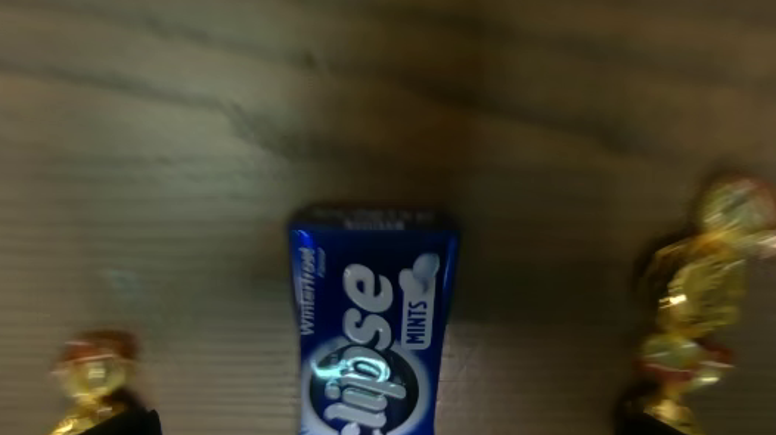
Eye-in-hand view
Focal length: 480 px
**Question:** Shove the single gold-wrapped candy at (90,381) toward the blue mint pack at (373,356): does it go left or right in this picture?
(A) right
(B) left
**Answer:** A

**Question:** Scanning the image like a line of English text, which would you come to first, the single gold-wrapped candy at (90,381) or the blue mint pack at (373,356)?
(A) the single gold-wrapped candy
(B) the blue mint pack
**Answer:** A

